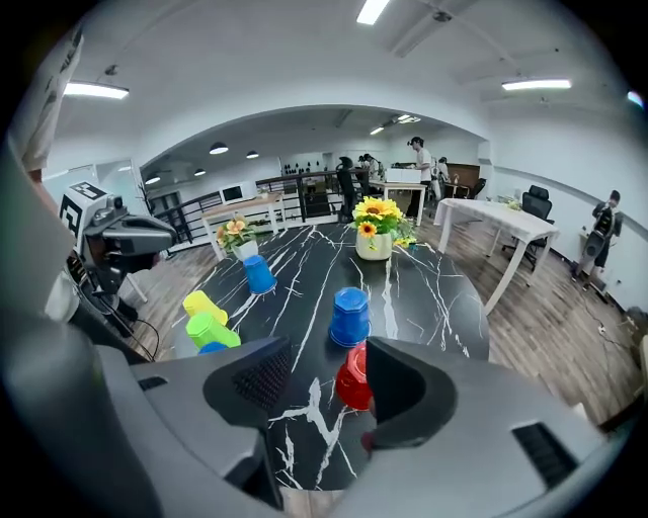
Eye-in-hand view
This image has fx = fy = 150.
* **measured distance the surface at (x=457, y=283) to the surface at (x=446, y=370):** 382 mm
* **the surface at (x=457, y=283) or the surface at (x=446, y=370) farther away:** The surface at (x=457, y=283)
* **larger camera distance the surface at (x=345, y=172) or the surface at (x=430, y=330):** The surface at (x=345, y=172)
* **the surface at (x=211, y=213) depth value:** 1649 mm
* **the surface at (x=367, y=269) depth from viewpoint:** 405 mm
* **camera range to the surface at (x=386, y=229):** 383 mm
